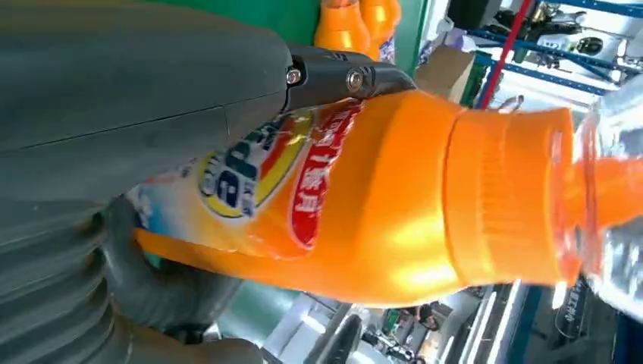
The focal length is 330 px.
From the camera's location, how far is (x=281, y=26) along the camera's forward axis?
38.5 centimetres

